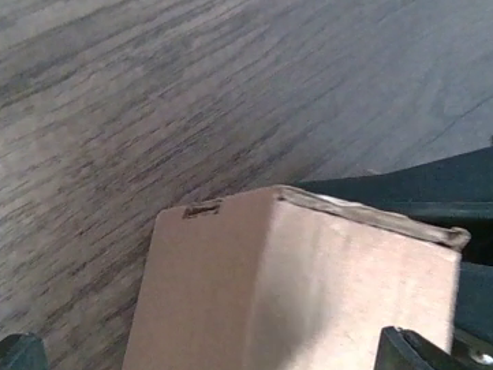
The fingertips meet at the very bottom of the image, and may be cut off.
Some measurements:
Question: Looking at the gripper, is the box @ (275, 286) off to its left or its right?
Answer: right

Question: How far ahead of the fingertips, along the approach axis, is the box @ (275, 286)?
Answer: 1.4 centimetres

